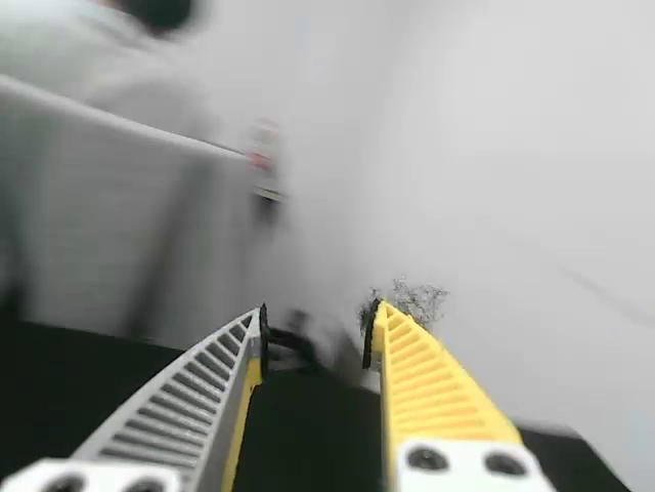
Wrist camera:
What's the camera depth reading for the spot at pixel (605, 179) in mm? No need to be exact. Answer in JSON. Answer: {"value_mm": 804}
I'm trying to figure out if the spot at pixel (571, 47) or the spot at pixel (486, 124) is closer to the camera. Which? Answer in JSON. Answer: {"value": "spot at pixel (571, 47)"}
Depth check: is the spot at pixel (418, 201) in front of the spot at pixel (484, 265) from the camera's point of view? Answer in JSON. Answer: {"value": false}
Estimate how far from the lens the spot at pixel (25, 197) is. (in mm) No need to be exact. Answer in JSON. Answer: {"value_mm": 589}
